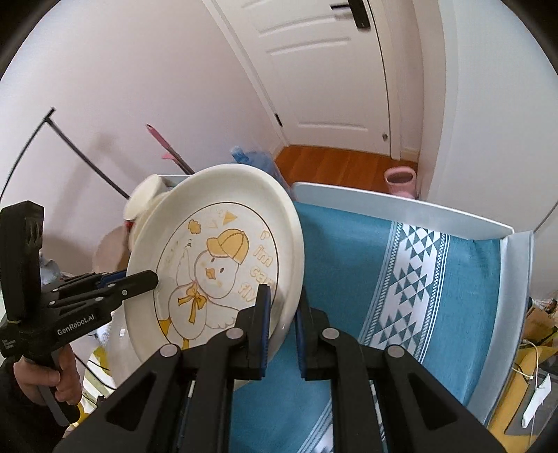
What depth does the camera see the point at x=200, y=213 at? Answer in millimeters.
169 millimeters.
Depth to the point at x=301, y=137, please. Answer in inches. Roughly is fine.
55 inches, roughly.
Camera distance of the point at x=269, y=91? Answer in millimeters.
1113 millimeters or so.
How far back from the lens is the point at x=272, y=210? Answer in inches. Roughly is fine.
About 5 inches.
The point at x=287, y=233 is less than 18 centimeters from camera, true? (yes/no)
yes
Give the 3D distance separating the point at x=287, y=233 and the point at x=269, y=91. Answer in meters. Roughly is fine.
Roughly 1.35 meters in a straight line.
